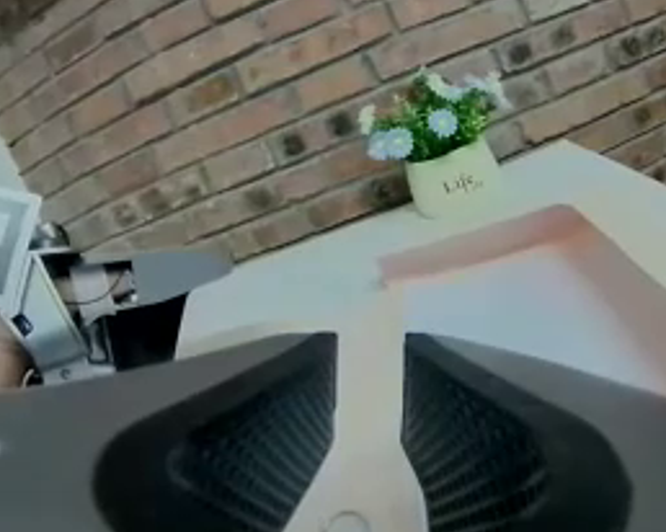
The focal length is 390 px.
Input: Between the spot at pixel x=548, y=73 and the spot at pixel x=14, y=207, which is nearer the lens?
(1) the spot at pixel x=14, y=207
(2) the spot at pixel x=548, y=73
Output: (1) the spot at pixel x=14, y=207
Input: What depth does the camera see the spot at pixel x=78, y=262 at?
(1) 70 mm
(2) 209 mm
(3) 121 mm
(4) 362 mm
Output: (2) 209 mm
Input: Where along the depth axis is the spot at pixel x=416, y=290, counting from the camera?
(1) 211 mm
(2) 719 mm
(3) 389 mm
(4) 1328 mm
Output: (3) 389 mm
